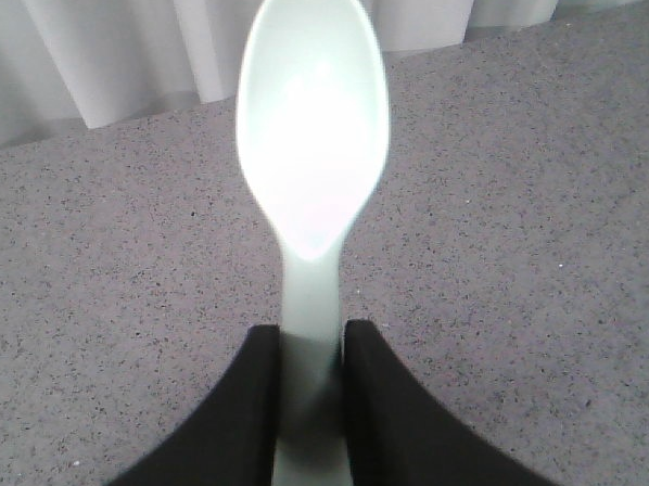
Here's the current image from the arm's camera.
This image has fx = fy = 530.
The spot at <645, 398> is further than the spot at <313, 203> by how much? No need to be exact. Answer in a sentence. From the camera, the spot at <645, 398> is more distant than the spot at <313, 203> by 28 centimetres.
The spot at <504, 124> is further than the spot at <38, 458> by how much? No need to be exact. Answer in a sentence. From the camera, the spot at <504, 124> is more distant than the spot at <38, 458> by 16 centimetres.
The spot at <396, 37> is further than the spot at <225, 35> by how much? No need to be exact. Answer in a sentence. From the camera, the spot at <396, 37> is more distant than the spot at <225, 35> by 9 centimetres.
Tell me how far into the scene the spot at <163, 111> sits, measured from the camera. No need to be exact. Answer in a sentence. The camera depth at the spot at <163, 111> is 59 centimetres.
